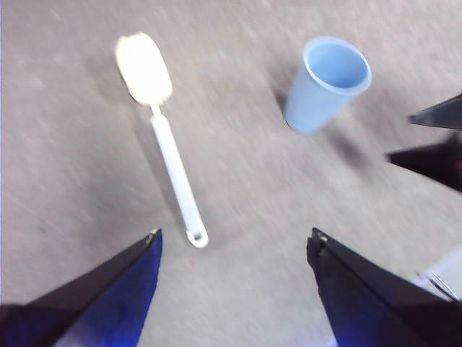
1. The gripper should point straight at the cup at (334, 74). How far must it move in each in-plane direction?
130 mm right / 43 mm up.
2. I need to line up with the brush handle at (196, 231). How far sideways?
44 mm left.
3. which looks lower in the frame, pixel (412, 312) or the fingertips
Pixel (412, 312).
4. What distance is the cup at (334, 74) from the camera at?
About 437 mm.
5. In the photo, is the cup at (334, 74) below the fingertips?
No.
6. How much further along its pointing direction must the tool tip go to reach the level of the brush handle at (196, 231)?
About 205 mm.
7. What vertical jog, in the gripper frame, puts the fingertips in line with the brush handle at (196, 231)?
117 mm down.
